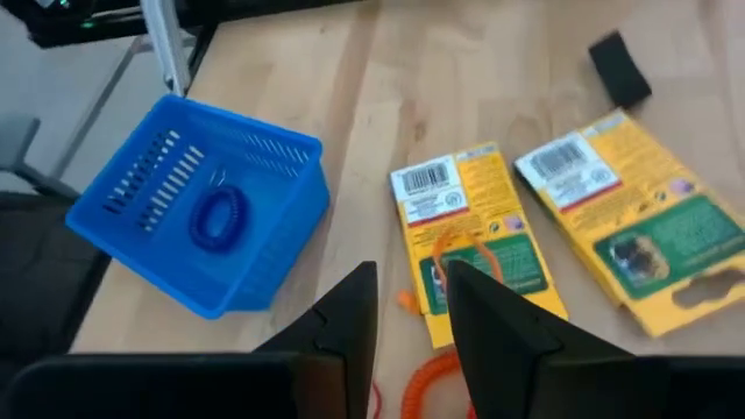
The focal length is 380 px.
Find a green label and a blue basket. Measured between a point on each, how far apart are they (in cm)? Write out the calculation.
Green label: at (689, 238), depth ≈ 18.2 cm
Blue basket: at (198, 147), depth ≈ 30.2 cm
Gap across the image ≈ 30.4 cm
Depth gap = 30.2 − 18.2 = 12.0 cm
Total distance = √(gap across the image² + depth gap²) = √(30.4² + 12.0²) = 32.7 cm
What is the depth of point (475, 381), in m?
0.083
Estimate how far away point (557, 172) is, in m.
0.216
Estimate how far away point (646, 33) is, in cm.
25.4
